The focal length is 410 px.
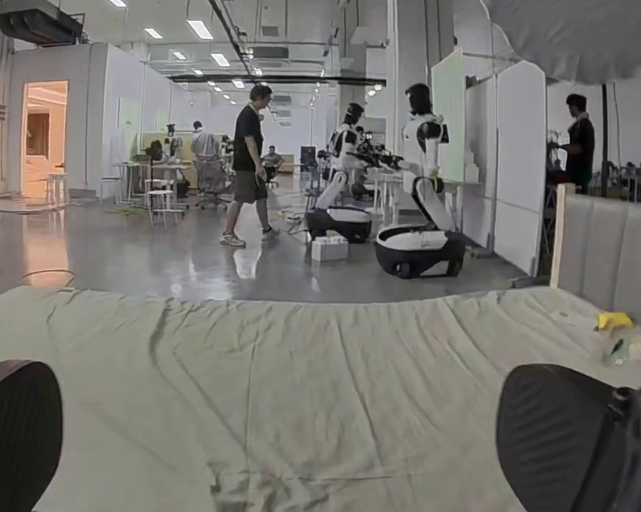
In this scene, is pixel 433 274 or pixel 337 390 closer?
pixel 337 390

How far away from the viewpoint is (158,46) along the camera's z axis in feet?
22.637

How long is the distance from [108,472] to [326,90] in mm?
7680

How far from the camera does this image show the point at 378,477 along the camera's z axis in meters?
0.576

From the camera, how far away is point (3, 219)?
4.550 meters

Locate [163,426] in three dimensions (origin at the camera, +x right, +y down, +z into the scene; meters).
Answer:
(-0.263, 0.310, 0.650)

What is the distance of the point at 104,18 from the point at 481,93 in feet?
23.385

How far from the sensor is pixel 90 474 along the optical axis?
50.0 centimetres

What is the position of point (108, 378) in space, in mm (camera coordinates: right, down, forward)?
(-432, 277, 766)

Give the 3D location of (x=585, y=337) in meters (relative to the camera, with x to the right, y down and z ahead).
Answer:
(0.725, 0.257, 0.975)

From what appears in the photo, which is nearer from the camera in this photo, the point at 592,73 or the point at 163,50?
the point at 592,73

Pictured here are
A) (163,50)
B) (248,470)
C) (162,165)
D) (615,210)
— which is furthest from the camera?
(163,50)

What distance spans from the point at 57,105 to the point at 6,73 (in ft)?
4.493

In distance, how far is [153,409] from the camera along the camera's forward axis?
68.9cm

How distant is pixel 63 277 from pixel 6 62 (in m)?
6.049

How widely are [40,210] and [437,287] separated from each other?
18.576ft

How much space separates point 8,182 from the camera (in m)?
6.022

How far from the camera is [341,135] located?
4.131 metres

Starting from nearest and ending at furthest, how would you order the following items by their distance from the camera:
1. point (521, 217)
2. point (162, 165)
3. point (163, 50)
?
point (521, 217), point (162, 165), point (163, 50)

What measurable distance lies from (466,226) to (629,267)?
3.578 meters

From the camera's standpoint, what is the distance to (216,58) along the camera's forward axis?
7.264 m

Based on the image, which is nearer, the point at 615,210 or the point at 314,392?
the point at 314,392

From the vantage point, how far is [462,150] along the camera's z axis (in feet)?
12.944
